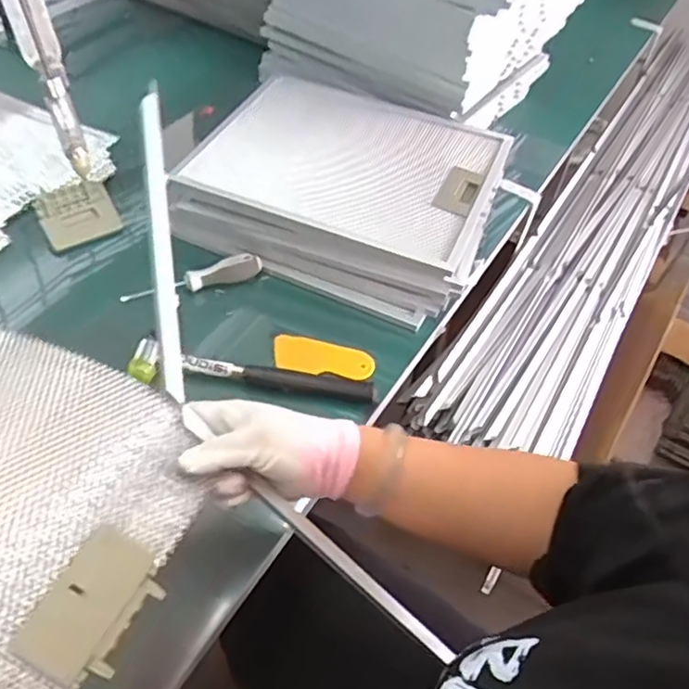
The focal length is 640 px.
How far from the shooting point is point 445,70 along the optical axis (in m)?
0.819

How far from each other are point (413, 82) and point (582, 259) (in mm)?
351

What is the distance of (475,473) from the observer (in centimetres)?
48.4

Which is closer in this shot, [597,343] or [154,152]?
[154,152]

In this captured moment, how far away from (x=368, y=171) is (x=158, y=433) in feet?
2.165

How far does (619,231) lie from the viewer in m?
1.008

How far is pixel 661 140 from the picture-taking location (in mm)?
1134

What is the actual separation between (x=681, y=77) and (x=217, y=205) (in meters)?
0.990

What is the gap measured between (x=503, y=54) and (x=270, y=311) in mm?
462

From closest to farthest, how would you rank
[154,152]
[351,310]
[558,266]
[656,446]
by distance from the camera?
1. [154,152]
2. [351,310]
3. [558,266]
4. [656,446]

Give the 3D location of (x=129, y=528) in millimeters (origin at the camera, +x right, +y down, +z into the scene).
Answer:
(-138, 117, 402)

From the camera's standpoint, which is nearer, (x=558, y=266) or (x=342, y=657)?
(x=342, y=657)

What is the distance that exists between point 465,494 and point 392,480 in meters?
0.056

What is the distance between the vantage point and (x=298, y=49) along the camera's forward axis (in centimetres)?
95.8

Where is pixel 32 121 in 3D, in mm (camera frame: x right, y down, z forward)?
(-418, -297, 863)

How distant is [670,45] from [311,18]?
0.749m

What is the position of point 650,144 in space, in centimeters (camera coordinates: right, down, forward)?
(51.5, -33.6, 110.9)

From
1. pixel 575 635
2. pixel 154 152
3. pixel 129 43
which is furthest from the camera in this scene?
pixel 129 43

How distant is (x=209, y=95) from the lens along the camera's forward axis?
1274mm

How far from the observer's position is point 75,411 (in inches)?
17.09

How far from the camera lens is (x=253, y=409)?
1.548 feet

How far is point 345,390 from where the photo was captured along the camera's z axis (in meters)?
0.639

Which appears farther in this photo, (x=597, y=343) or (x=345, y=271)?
(x=597, y=343)
